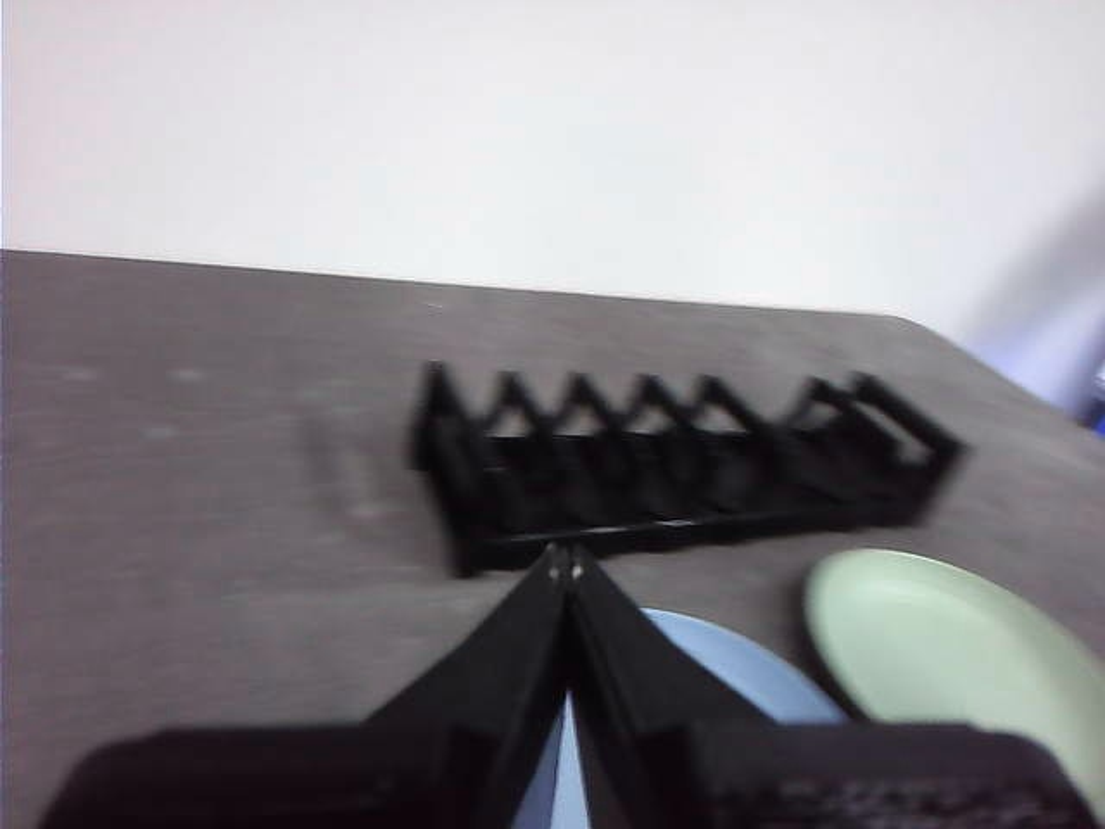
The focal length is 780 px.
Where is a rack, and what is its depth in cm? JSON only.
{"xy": [682, 463], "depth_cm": 54.4}
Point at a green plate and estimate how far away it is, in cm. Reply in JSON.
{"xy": [941, 657], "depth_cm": 49.5}
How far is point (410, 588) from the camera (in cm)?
42.9
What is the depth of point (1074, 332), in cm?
136.0
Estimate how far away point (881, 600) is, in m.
0.52
